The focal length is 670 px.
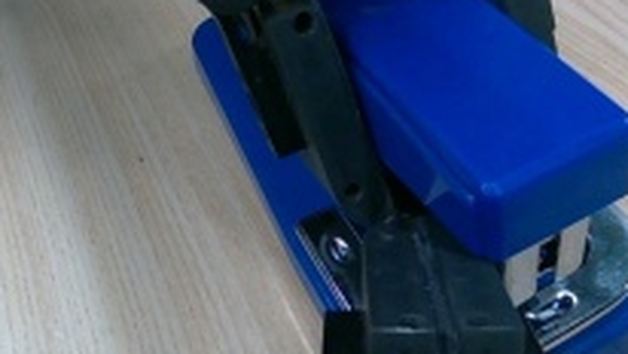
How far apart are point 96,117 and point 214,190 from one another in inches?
1.94

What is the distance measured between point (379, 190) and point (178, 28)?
127mm

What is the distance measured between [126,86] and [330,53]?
114 millimetres

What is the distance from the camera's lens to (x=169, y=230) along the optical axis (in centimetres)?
15.7

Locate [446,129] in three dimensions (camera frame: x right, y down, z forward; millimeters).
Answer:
(16, -6, 79)

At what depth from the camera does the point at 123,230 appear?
15.9cm

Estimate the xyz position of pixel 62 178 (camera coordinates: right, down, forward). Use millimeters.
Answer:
(-64, 1, 175)

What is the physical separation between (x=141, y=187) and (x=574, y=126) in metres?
0.12

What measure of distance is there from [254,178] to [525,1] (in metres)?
0.08

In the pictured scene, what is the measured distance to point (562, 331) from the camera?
0.10 metres

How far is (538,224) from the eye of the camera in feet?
0.24

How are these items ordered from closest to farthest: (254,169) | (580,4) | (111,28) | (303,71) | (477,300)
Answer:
(477,300) < (303,71) < (254,169) < (580,4) < (111,28)

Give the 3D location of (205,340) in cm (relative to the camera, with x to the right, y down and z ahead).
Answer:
(-2.2, 3.3, 13.5)

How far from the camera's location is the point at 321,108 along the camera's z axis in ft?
0.33

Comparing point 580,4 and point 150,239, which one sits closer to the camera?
point 150,239

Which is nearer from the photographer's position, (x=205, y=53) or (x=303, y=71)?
(x=303, y=71)

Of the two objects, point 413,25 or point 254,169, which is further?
point 254,169

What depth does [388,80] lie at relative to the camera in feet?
0.31

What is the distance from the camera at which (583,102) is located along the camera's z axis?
0.247ft

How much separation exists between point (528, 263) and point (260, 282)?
0.228 feet

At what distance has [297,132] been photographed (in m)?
0.11

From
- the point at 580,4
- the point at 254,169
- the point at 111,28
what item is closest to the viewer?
the point at 254,169

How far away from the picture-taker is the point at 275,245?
0.484ft
